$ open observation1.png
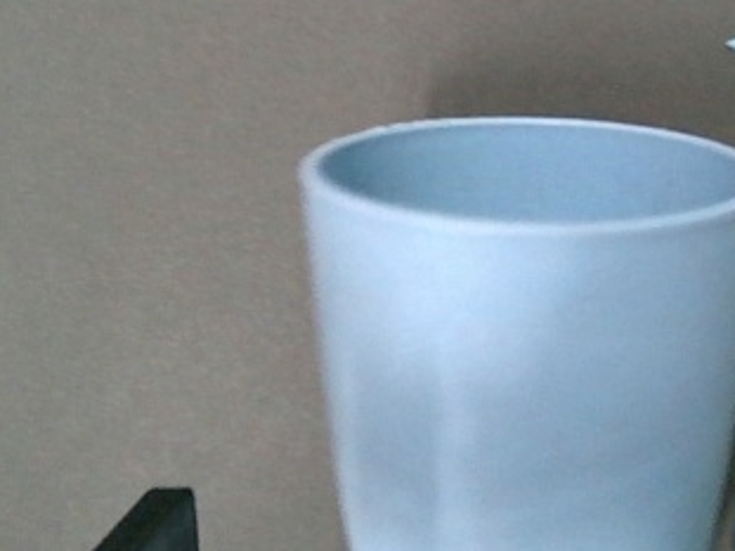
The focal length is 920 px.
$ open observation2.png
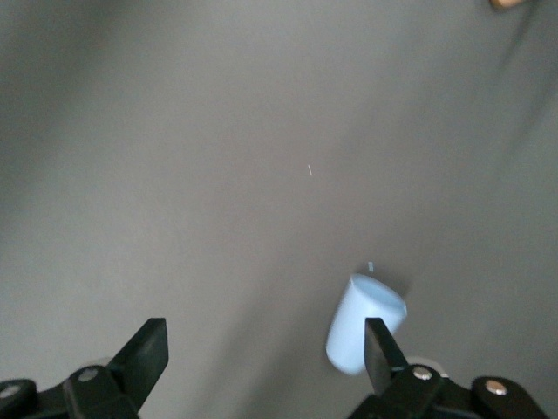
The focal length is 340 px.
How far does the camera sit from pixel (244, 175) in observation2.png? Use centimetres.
roughly 44.2 cm
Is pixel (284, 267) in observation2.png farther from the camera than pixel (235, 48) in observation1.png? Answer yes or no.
yes
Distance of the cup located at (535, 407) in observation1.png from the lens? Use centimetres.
roughly 14.2 cm
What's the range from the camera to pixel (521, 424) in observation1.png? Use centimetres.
roughly 14.3 cm
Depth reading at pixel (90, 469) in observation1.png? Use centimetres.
roughly 22.8 cm
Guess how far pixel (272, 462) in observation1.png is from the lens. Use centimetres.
roughly 21.8 cm
